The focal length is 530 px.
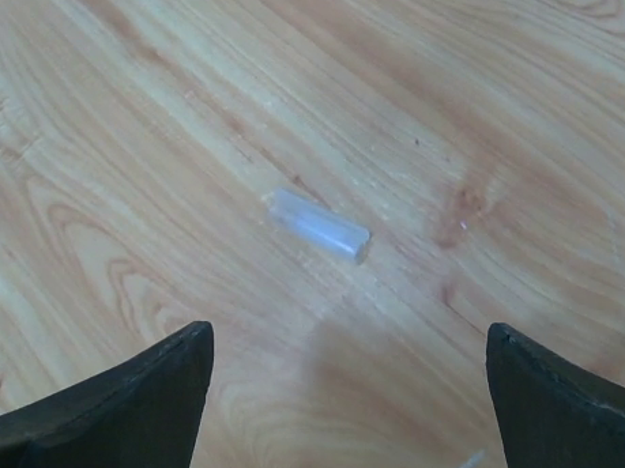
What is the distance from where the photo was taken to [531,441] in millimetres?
107

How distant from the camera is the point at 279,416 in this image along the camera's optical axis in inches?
8.25

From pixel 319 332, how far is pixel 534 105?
121 mm

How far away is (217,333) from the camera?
22.3 centimetres

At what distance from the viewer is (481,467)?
0.18 meters

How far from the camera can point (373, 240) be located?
8.25 inches

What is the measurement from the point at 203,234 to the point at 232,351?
0.168 feet

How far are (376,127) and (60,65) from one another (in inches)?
6.23

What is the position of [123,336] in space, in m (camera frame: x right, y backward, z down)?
(-0.082, -0.235, 0.045)

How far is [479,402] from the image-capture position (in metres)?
0.19

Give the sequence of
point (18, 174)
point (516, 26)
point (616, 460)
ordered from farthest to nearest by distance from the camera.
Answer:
point (18, 174) → point (516, 26) → point (616, 460)

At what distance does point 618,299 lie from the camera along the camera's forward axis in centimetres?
18.0

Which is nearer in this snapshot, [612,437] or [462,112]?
[612,437]

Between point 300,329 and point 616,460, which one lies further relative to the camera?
point 300,329

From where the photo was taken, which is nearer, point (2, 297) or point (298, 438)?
point (298, 438)

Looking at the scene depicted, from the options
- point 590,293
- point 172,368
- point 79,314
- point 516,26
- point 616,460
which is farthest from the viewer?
point 79,314

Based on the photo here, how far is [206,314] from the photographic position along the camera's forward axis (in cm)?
22.5

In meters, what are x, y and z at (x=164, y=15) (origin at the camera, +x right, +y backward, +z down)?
(-0.067, -0.253, -0.100)

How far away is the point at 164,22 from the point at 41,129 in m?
0.08

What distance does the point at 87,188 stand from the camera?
251 millimetres

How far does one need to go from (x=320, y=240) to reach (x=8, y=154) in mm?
163

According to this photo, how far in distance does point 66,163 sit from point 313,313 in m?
0.14

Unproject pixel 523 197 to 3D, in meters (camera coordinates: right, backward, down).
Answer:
(0.080, -0.195, -0.014)
